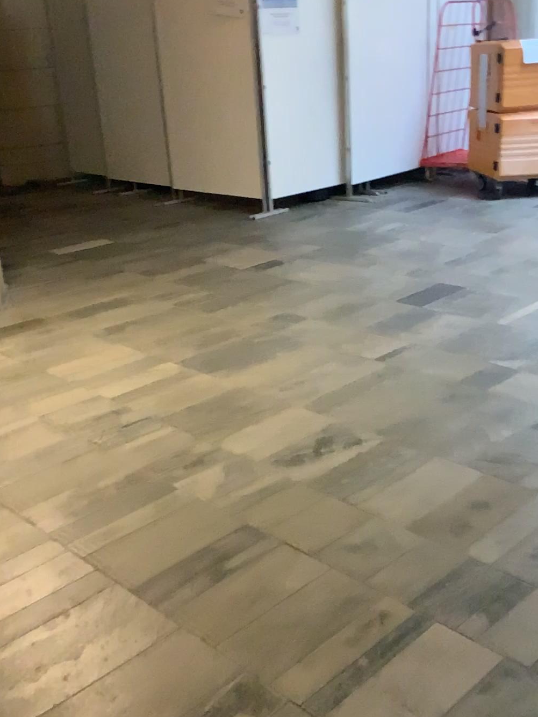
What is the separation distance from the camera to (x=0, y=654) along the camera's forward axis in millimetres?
2209

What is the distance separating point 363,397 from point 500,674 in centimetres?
169

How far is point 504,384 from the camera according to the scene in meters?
3.62

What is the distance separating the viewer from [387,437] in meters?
3.24

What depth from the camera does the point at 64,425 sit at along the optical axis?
3.54m

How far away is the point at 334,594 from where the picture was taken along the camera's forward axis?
2.36m

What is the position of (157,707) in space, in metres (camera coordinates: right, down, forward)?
(-0.26, 0.81, 2.00)

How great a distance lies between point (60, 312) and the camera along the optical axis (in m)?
4.95

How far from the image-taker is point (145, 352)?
14.1 ft

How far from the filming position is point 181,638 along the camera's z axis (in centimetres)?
223

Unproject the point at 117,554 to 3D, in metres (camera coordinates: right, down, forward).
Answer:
(-0.46, 0.60, 2.62)

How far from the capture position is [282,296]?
4985 millimetres

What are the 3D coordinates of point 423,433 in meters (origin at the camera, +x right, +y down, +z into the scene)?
(0.59, 0.29, 3.25)

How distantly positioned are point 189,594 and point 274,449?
0.91 metres

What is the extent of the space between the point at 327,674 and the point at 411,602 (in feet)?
1.18

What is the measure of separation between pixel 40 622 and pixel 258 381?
5.71 feet
